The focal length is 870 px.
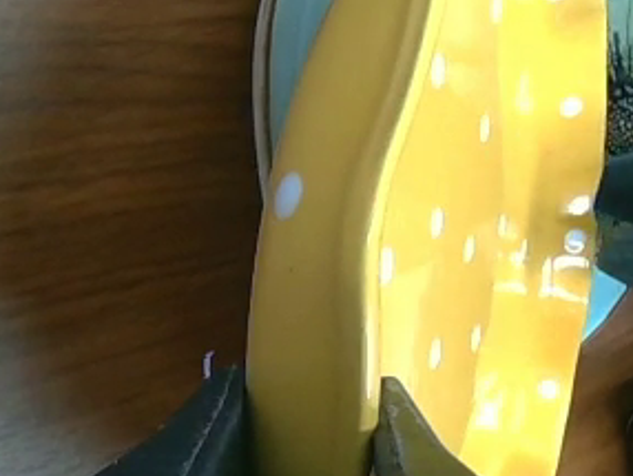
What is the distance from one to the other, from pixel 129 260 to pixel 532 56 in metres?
0.13

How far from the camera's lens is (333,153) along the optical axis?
0.428 feet

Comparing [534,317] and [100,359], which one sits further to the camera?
[534,317]

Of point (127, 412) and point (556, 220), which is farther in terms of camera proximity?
point (556, 220)

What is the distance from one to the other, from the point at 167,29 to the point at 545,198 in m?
0.13

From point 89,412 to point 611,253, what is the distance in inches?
5.83

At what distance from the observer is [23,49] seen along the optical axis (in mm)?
199

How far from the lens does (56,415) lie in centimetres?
21.7

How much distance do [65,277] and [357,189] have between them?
0.11m

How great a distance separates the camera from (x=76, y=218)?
213 millimetres

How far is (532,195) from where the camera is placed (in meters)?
0.27

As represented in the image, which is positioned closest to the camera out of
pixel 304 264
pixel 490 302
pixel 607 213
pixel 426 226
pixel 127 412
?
pixel 304 264

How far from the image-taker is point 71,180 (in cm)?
21.0

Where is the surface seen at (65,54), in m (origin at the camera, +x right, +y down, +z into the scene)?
(-0.059, -0.043, 0.205)

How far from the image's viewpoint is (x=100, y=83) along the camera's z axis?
21.1 centimetres

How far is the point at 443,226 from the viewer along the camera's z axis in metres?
0.21

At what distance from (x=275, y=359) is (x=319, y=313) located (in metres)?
0.01

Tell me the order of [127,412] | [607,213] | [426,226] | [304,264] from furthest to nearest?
[607,213]
[127,412]
[426,226]
[304,264]

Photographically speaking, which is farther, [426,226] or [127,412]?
[127,412]

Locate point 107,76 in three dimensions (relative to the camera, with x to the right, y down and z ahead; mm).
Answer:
(-50, -39, 212)

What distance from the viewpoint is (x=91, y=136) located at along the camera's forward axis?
21.2cm

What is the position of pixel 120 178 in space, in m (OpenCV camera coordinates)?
(-0.049, -0.015, 0.218)

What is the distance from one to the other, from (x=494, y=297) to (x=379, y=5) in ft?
0.46
